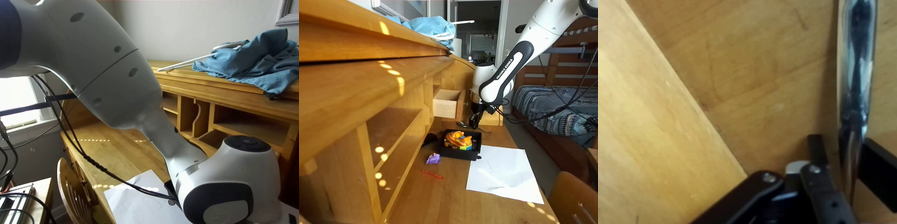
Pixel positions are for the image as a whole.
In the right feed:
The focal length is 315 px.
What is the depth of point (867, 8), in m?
0.12
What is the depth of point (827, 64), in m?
0.15
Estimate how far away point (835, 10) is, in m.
0.14
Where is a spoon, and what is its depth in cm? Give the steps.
Location: (858, 42)
Endpoints: (837, 79), (870, 81)
Span in the image = √((870 - 837)² + (81 - 79)²) = 33 px
Physical span ≈ 1.4 cm
Distance = focal length × physical span / span in the image = 315 × 1.4 / 33 = 13.4 cm
